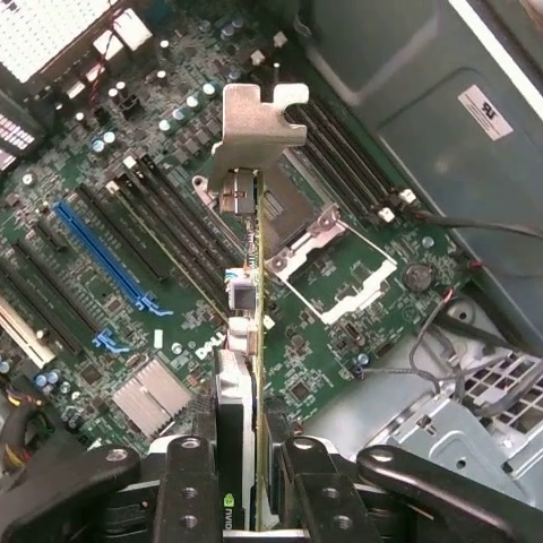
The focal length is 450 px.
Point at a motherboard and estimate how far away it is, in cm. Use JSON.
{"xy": [92, 276], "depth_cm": 32.8}
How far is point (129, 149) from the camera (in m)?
0.325
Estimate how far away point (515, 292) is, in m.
0.320
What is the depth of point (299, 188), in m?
0.330
